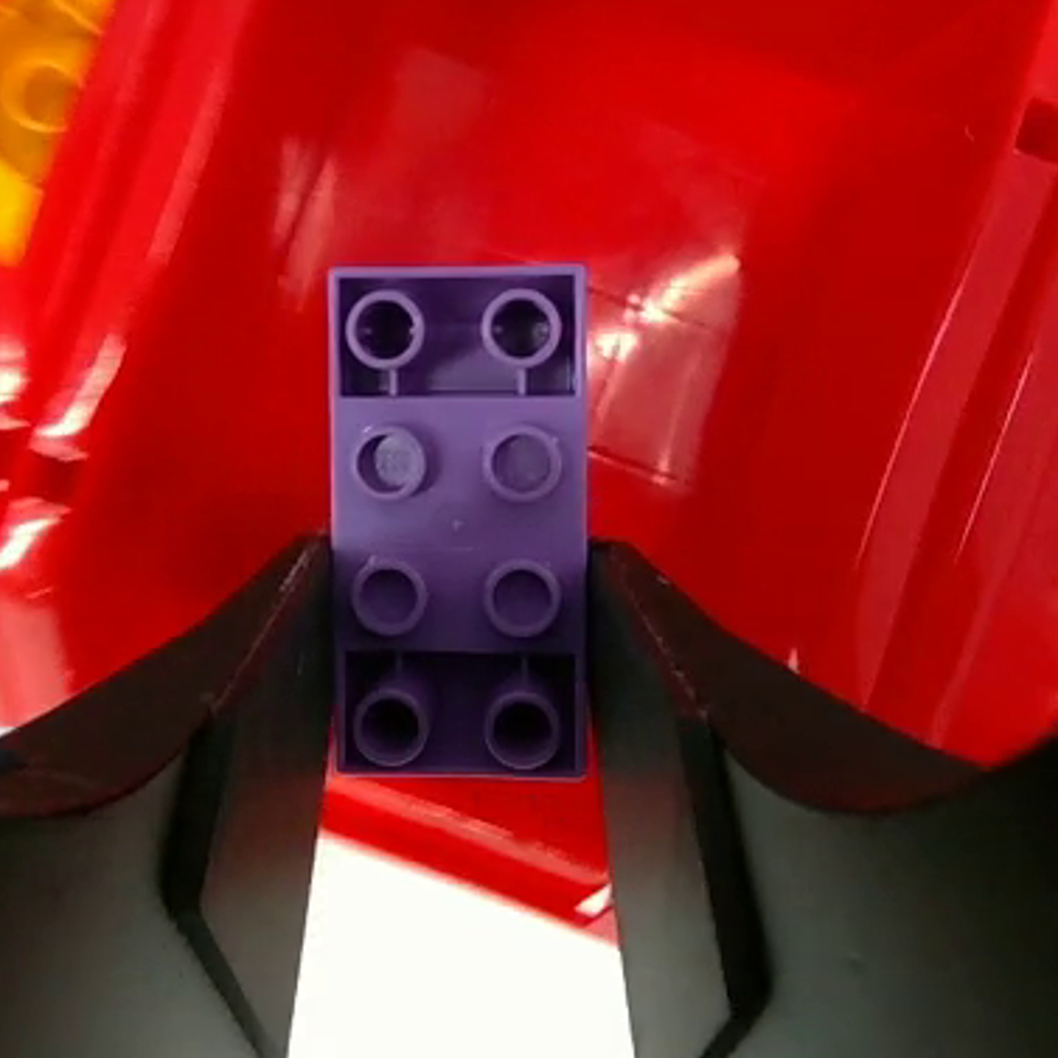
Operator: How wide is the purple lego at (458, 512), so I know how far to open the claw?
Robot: 0.031m.
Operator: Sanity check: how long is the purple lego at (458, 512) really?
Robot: 0.062m.
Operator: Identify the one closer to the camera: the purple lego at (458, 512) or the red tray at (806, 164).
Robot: The purple lego.
